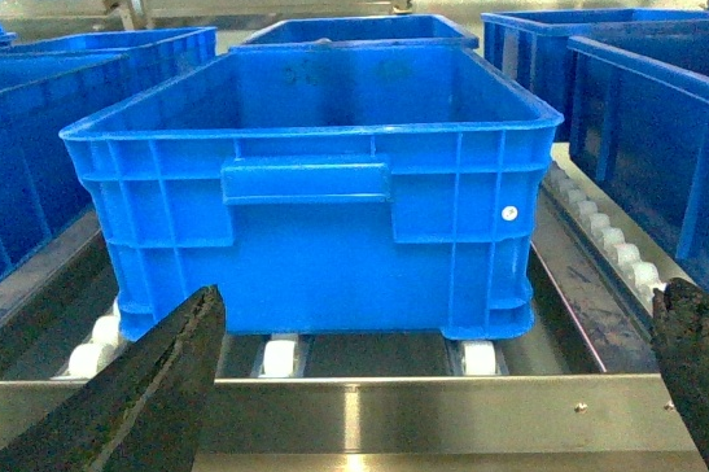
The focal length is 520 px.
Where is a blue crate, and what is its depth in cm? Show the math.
Position in the image: (336, 184)
Endpoints: (91, 191), (535, 191)
Span in pixels = 535 - 91 = 444 px
Actual span ~ 29.0 cm
Distance from the camera = focal length * actual span / span in pixels = 520 * 29.0 / 444 = 34.0 cm
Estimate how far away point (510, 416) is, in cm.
32.7
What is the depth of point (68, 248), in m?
0.49
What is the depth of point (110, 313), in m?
0.45
